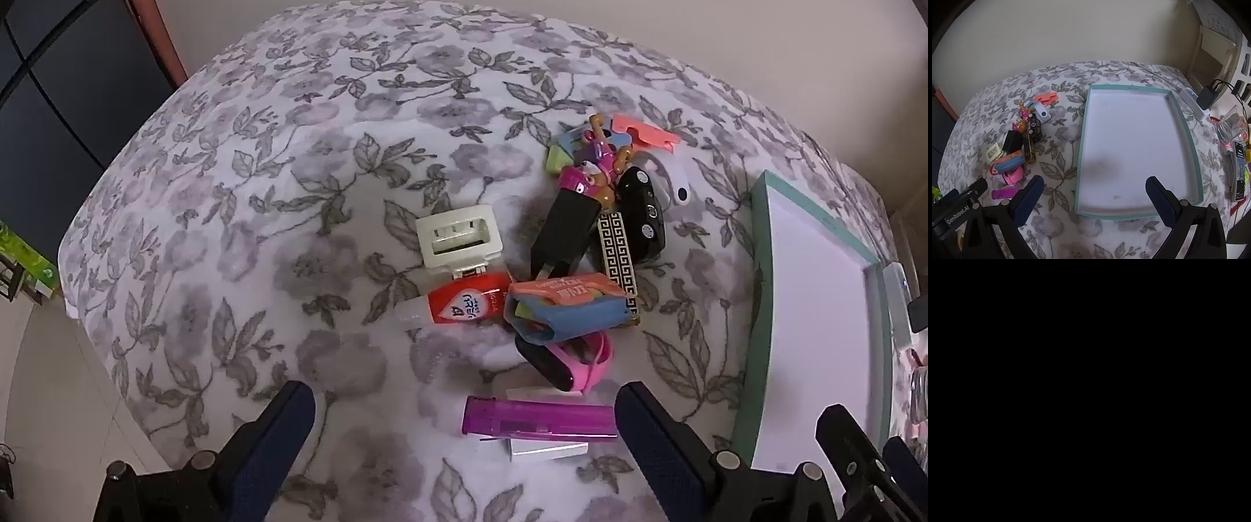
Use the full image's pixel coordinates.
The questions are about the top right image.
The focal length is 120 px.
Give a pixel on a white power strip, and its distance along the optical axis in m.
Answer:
(1193, 103), 0.260 m

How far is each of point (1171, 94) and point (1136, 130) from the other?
0.534ft

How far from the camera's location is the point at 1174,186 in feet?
0.601

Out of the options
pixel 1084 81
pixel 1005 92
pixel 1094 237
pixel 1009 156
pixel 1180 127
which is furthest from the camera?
pixel 1005 92

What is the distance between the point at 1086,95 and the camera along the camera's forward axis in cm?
31.9

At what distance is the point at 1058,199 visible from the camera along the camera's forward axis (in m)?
0.195

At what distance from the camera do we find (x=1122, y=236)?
0.501ft

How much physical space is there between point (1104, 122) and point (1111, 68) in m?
0.261

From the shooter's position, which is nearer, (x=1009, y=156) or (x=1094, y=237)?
(x=1094, y=237)

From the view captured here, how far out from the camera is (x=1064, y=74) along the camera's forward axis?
39.3cm

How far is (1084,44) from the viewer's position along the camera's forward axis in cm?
38.1

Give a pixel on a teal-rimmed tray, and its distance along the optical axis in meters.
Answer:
(1083, 139), 0.221 meters

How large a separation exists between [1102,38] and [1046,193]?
0.536m

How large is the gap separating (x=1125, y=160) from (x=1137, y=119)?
0.105m

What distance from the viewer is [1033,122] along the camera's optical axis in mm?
248

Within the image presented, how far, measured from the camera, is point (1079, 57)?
43.0 cm

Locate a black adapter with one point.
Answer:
(1206, 97)

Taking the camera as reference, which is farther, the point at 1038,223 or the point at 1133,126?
the point at 1133,126

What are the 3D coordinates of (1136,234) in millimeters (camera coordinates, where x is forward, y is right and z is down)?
(152, 72, 158)

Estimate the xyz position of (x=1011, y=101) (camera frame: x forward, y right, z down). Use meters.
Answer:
(0.357, -0.301, -0.142)

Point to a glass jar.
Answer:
(1231, 127)
